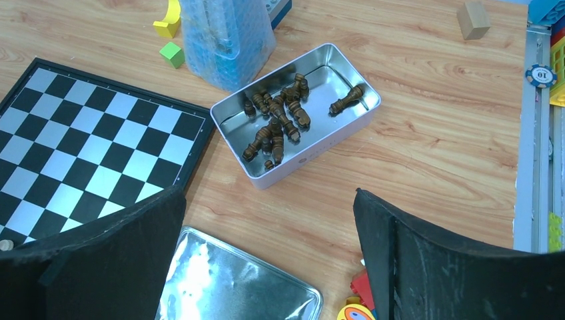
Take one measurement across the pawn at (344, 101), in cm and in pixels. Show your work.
True size ≈ 5.3 cm
Edge pixels: (330, 113), (361, 89)
Size in pixels = √((361 - 330)² + (113 - 89)²) = 39 px
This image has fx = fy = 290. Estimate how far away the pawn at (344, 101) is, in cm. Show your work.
Depth = focal length × true size / size in pixels = 290 × 5.3 / 39 = 39.4 cm
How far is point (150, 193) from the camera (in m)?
0.356
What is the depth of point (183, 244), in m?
0.349
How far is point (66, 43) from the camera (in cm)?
47.5
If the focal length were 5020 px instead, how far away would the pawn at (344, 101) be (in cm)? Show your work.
Depth = focal length × true size / size in pixels = 5020 × 5.3 / 39 = 682.2 cm
